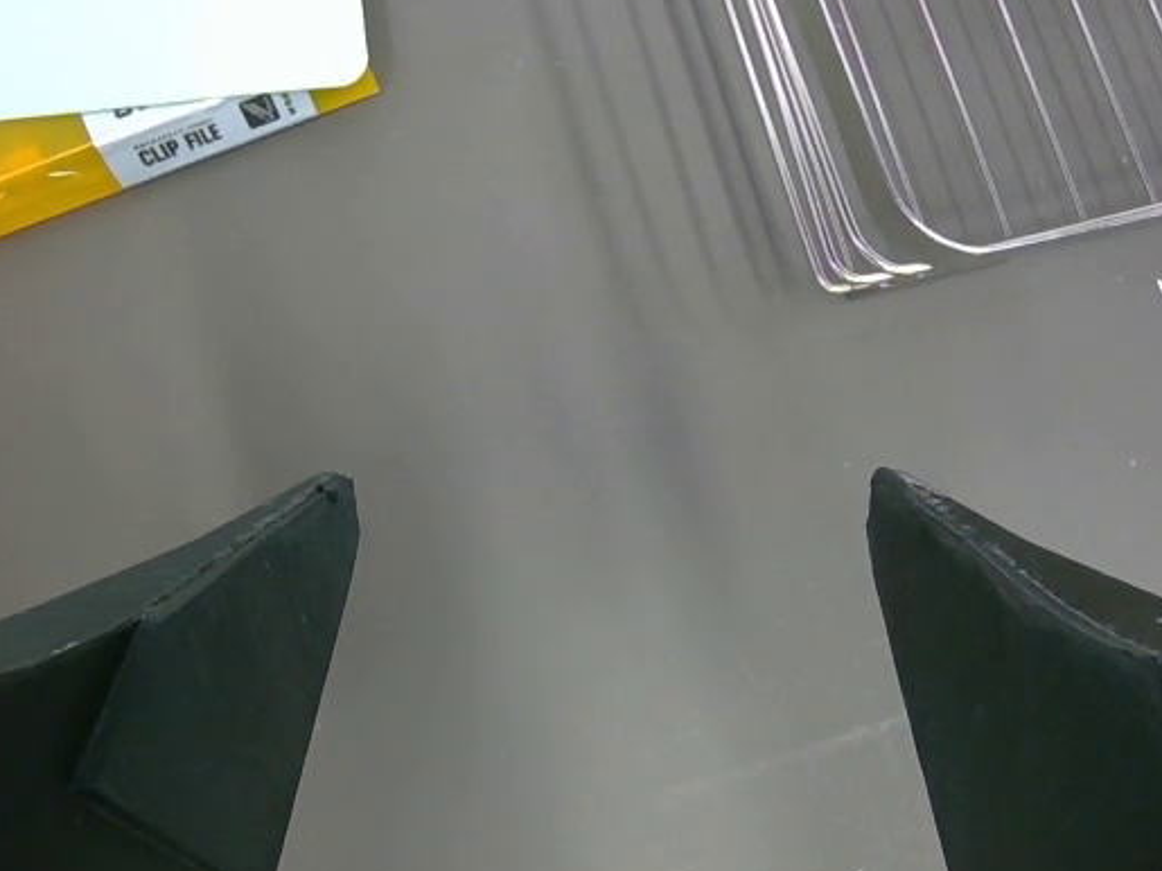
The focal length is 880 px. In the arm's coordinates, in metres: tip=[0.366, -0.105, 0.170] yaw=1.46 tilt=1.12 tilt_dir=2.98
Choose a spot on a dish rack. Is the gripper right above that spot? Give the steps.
Dish rack: at (1009, 41)
Spot straight below the gripper: (573, 546)
Error right in the image ≈ 0.170 m
Error up in the image ≈ 0.194 m
Image right, in the arm's axes = (cos(yaw), sin(yaw)) = (cos(1.46), sin(1.46)) = (0.111, 0.994)
Image up, in the arm's axes = (-sin(yaw), cos(yaw)) = (-0.994, 0.111)
Move = error right × image right + error up × image up = 0.170 × (0.111, 0.994) + 0.194 × (-0.994, 0.111) = (-0.174, 0.191) m
Target = tip + move = (0.366, -0.105) + (-0.174, 0.191) = (0.192, 0.086) m
Distance to move = √((-0.174)² + 0.191²) = 0.258 m
Lined up (within 0.02 m)? 0.258 ≥ 0.02, so no
